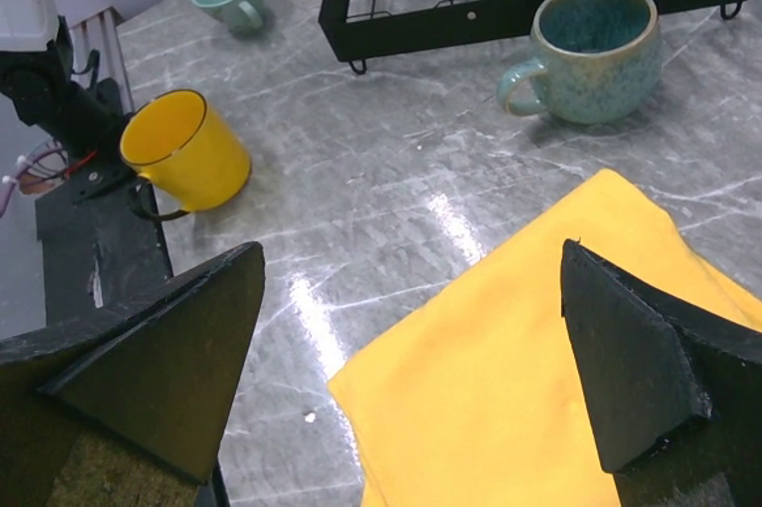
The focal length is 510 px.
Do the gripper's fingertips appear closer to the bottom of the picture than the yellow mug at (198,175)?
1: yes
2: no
1

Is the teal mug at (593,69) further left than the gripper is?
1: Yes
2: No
2

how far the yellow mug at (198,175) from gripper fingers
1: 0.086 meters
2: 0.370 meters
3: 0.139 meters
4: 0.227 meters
2

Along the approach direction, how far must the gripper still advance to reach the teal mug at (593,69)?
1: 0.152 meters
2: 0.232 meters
2

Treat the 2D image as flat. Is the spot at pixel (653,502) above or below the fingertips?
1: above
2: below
2

